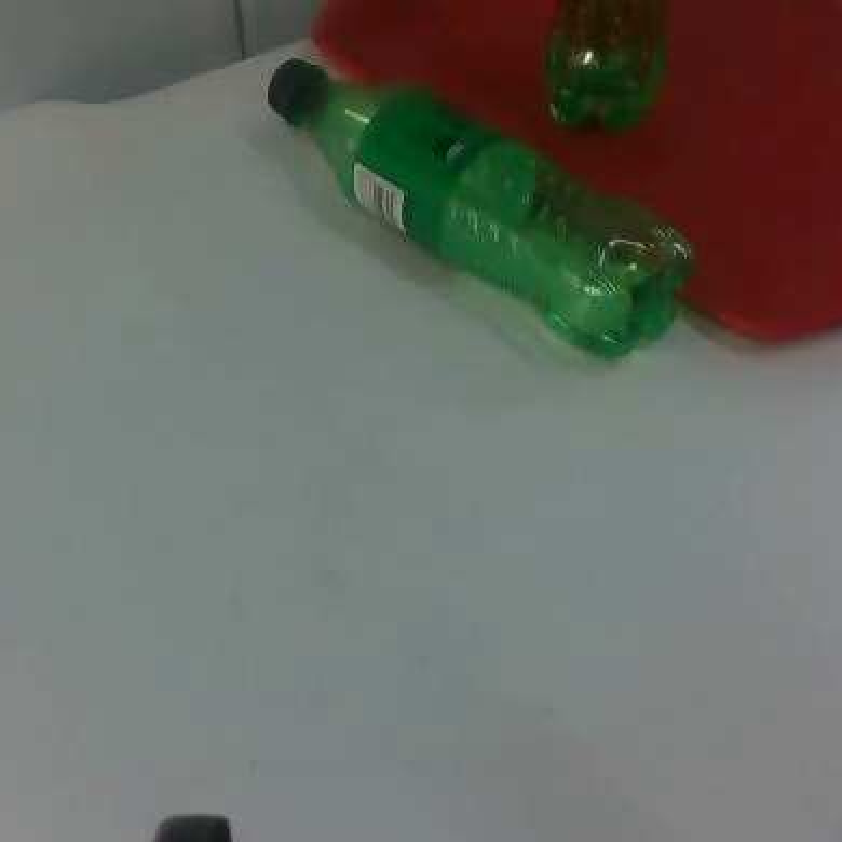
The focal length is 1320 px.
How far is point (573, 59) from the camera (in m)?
0.655
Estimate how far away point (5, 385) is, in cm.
59.3
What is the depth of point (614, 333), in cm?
55.1
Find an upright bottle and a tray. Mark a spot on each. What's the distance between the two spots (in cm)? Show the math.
Upright bottle: at (601, 61), depth ~ 64.7 cm
Tray: at (823, 197), depth ~ 62.5 cm
Difference across the image ~ 12.2 cm
Depth difference = 64.7 - 62.5 = 2.2 cm
Distance = sqrt(difference across the image**2 + depth difference**2) = sqrt(12.2**2 + 2.2**2) = 12.4 cm
